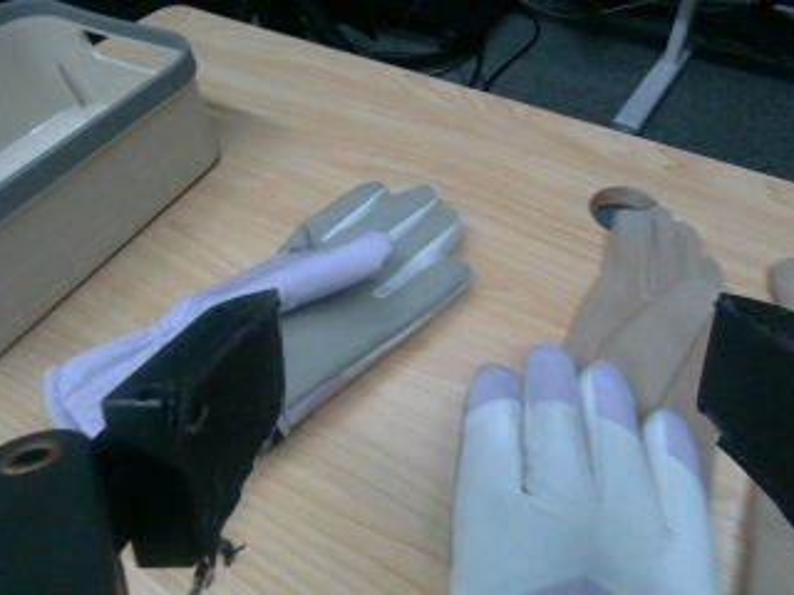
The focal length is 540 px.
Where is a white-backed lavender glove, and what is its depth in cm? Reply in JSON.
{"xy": [584, 514], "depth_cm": 21.2}
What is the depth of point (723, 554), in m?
0.24
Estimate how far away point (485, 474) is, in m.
0.23
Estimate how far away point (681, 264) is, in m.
0.33
